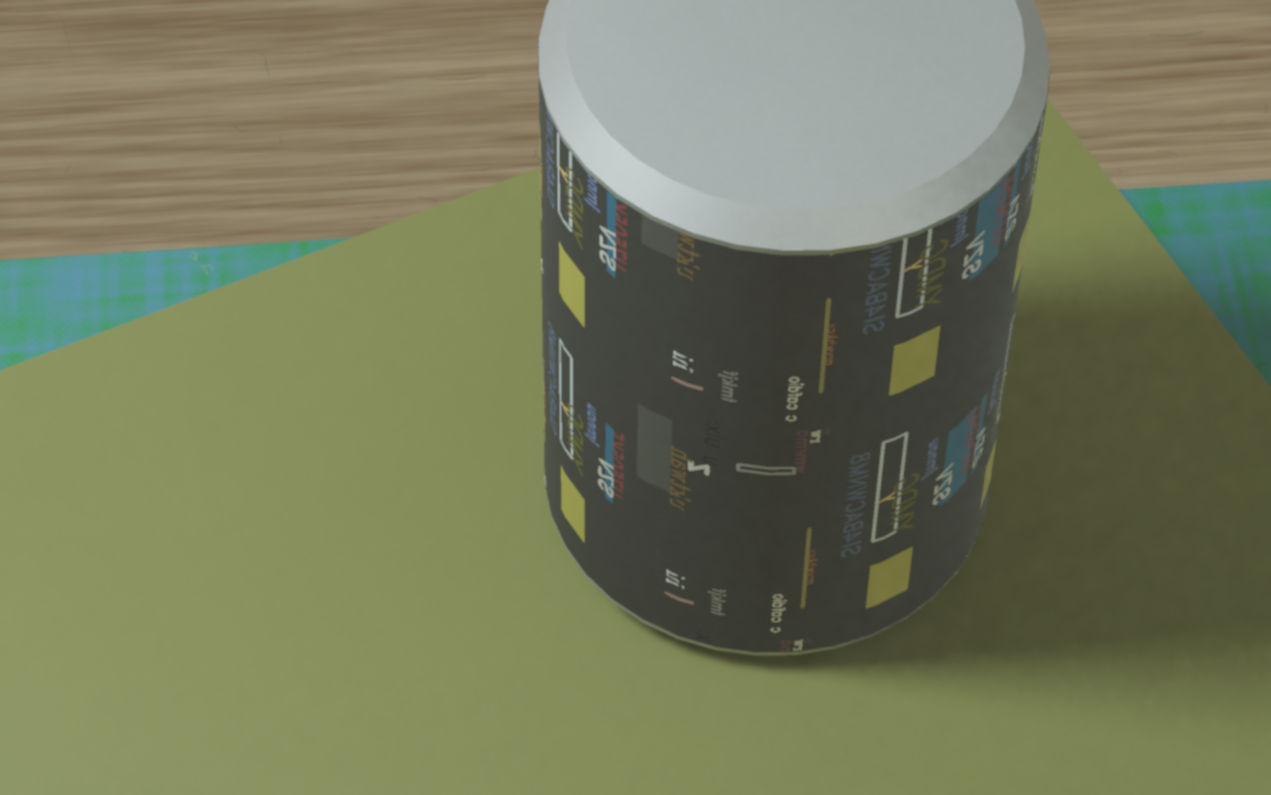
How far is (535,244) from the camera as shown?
0.65m

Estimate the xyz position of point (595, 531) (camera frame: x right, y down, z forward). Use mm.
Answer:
(-6, 21, 584)

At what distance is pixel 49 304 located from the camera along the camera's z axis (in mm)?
638

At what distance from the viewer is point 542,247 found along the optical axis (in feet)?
1.83

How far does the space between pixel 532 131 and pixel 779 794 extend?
3.564ft

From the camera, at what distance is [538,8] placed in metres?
1.69

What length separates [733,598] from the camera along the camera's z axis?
0.58 m

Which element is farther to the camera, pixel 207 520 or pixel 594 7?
pixel 207 520

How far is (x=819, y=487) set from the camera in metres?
0.55

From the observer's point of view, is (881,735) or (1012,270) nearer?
(1012,270)

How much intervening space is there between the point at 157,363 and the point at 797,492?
0.433ft

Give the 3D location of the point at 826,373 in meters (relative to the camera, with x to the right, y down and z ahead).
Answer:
(0.028, -0.004, 0.530)

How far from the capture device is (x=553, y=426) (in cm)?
58.2

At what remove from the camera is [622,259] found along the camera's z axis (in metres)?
0.52

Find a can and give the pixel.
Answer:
[779, 300]

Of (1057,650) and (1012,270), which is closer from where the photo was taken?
(1012,270)

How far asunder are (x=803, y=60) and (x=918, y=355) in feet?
0.15
